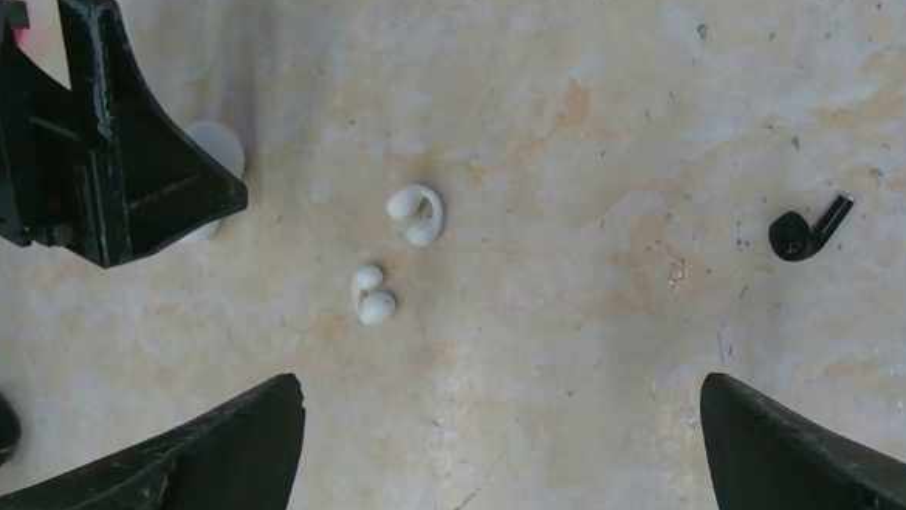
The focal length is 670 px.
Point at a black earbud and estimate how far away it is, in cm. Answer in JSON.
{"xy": [799, 239], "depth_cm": 23.8}
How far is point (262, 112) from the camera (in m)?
0.35
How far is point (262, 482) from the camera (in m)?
0.12
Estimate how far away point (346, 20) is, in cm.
32.3
